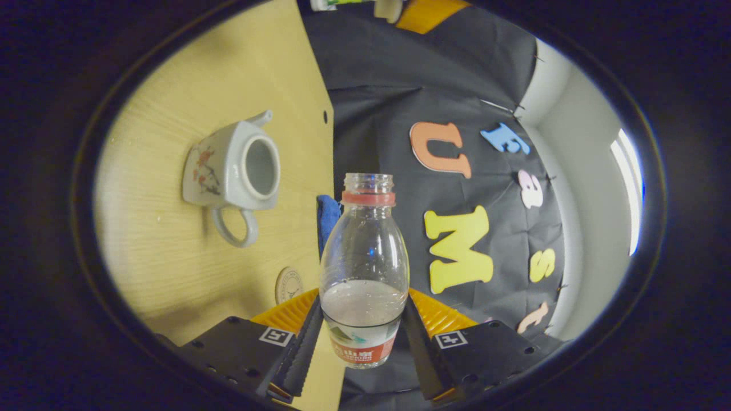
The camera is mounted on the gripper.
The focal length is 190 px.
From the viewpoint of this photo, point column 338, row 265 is 10 centimeters away.
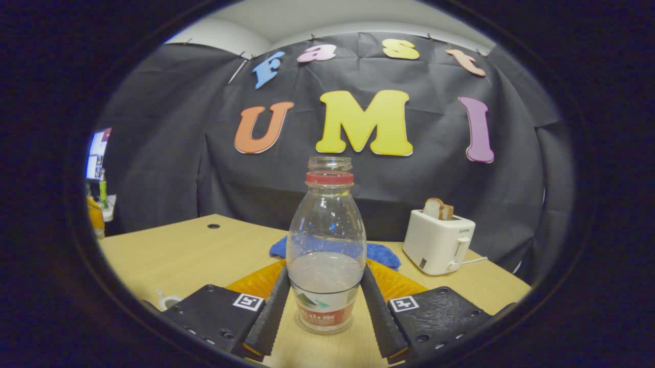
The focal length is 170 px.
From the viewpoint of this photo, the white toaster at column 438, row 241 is 31 centimeters away.
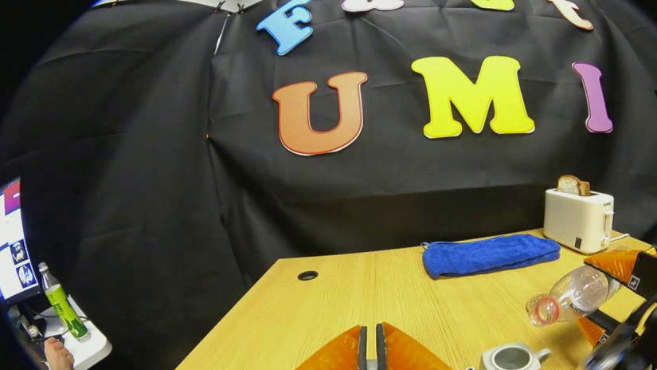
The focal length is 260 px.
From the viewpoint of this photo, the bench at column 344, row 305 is 44 centimeters away.
